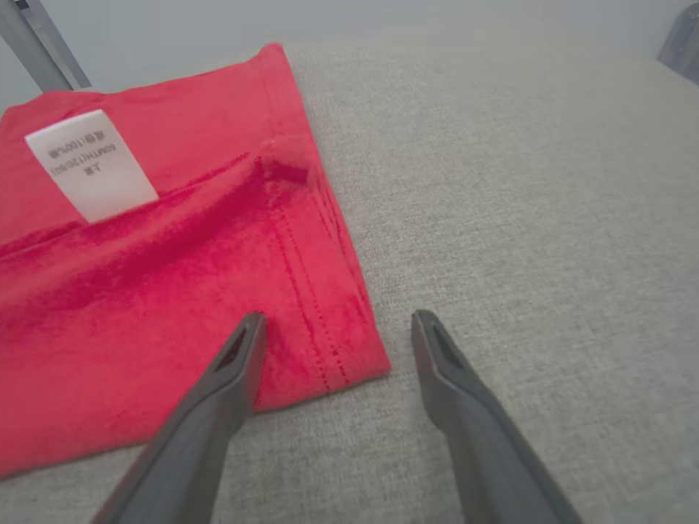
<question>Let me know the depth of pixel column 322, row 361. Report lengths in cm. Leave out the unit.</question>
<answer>10.1</answer>
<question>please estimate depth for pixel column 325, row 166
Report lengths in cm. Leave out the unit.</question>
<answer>16.1</answer>
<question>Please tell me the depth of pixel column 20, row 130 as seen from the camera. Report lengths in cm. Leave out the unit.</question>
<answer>19.9</answer>
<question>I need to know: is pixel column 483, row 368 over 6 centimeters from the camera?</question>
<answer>Yes.</answer>
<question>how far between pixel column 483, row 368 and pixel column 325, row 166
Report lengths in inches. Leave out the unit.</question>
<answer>4.2</answer>
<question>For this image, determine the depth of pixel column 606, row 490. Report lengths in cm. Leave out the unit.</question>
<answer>8.1</answer>
